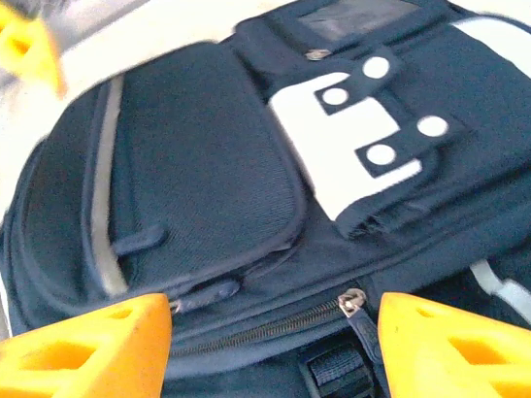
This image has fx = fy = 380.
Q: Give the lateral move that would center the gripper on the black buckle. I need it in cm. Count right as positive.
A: +3.0
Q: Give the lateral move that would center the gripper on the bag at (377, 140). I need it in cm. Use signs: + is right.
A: +6.1
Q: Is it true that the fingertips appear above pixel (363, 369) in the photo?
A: yes
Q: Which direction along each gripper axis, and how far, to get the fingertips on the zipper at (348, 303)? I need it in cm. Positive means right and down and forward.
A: (+3.6, +6.6, +6.9)
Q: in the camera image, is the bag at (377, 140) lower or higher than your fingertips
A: higher
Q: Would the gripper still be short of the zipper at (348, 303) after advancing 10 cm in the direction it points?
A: no
